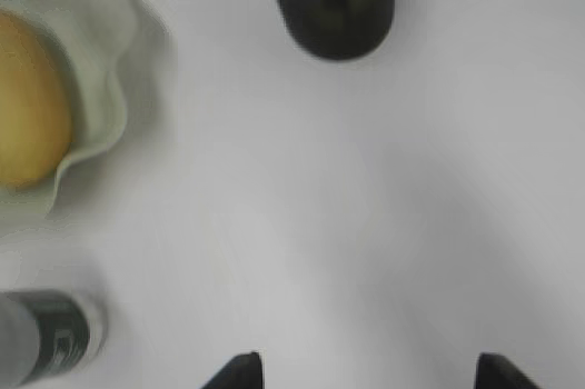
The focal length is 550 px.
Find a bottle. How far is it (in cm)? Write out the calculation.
Position in the image: (52, 330)
Edges: (52, 290), (52, 375)
Size in the image = 375 - 290 = 85 px
True size: about 5.1 cm
Depth = focal length * true size / size in the image = 550 * 5.1 / 85 = 33.0 cm
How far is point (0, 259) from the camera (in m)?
0.379
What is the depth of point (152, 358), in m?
0.372
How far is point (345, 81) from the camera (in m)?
0.381
